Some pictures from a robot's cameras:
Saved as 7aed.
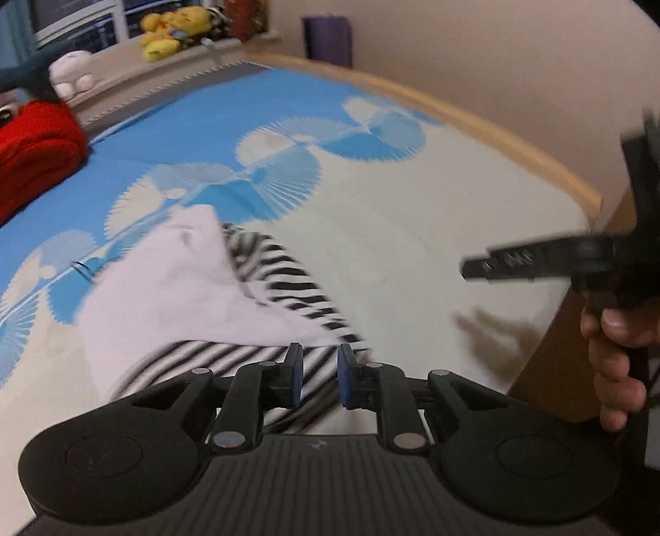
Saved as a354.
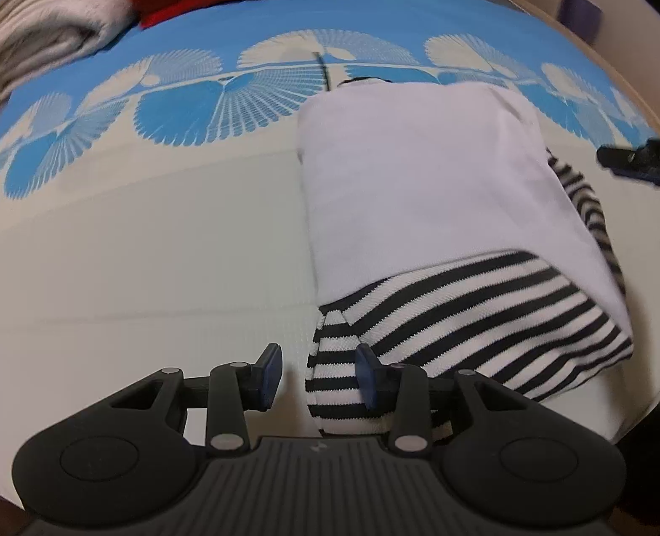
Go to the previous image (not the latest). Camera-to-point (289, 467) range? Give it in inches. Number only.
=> 2.1
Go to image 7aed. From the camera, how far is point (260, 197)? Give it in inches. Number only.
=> 18.0
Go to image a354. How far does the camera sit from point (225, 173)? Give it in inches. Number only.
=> 11.4
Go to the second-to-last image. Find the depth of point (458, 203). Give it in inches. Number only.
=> 17.0
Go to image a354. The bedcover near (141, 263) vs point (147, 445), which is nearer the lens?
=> point (147, 445)
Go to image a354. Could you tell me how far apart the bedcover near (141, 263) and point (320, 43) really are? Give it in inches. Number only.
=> 18.0
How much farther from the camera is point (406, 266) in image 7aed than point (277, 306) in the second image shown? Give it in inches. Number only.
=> 4.8
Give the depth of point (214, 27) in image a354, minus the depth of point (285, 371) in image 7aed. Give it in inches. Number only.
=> 14.9
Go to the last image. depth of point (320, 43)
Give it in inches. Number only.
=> 17.4
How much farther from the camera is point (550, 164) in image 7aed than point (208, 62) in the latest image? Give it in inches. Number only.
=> 3.5
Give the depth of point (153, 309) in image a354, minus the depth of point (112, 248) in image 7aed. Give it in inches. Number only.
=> -6.7
